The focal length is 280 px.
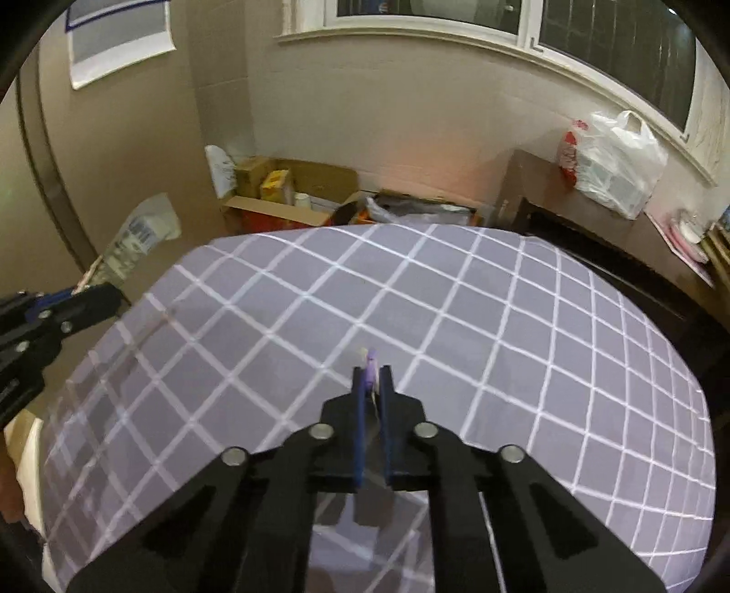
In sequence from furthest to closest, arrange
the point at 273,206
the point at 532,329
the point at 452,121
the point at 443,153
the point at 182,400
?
the point at 273,206 → the point at 443,153 → the point at 452,121 → the point at 532,329 → the point at 182,400

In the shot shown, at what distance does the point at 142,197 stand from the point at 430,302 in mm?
757

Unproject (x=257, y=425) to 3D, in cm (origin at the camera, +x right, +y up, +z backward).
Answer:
(-5.0, -5.5, -11.4)

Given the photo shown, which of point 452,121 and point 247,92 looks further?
point 247,92

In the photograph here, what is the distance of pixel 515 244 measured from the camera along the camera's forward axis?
0.211m

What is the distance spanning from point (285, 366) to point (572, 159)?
785 mm

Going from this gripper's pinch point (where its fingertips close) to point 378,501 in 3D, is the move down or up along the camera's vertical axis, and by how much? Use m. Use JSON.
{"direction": "down", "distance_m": 0.045}

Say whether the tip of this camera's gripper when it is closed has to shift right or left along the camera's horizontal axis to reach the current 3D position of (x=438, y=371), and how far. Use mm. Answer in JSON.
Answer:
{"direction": "right", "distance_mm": 35}

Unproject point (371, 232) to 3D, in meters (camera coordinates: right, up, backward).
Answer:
(0.004, 0.055, -0.207)

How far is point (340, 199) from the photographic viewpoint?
1.042 m

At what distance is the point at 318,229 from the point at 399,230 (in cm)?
6.2

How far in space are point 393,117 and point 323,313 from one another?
0.856 meters

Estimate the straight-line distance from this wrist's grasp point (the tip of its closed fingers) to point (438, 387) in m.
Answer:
0.035

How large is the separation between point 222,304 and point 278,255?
0.172 feet

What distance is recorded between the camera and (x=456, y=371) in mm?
137

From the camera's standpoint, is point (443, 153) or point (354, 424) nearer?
point (354, 424)

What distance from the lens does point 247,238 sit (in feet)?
0.652

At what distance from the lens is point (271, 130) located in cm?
93.7

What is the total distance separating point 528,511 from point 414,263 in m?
0.162

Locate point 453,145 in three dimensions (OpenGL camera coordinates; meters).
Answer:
(0.271, 0.497, -0.747)

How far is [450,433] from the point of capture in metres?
0.076

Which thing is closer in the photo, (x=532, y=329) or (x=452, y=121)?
(x=532, y=329)

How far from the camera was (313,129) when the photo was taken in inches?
34.65

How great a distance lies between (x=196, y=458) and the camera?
9.9cm

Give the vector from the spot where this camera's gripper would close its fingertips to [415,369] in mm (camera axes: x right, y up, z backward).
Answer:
(24, 4, -8)

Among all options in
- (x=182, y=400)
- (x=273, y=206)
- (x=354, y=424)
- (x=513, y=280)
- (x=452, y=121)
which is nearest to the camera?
(x=354, y=424)

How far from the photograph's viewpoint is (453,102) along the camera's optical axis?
643mm
